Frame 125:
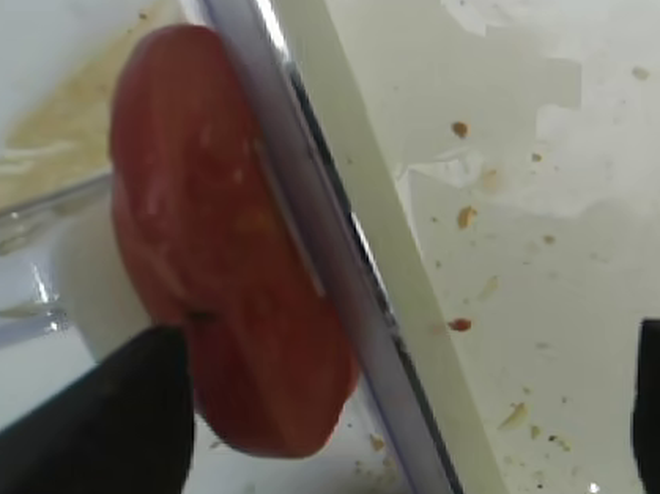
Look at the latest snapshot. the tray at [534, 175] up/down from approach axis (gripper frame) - Up: 0.005 metres
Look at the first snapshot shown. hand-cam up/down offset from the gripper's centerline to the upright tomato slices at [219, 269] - Up: 0.008 metres
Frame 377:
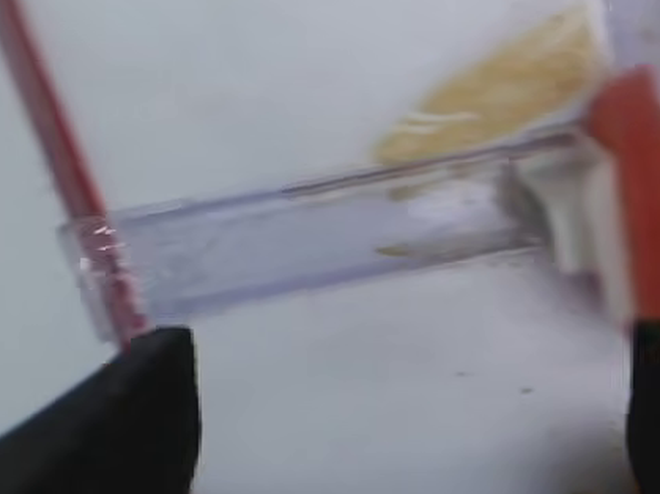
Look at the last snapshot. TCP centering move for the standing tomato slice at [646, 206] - Right: 0.055 metres, up: 0.004 metres
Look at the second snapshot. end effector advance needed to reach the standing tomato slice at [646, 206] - 0.063 metres
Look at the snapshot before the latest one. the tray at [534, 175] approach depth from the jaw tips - 0.082 metres
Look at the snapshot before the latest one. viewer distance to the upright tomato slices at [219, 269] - 0.140 metres
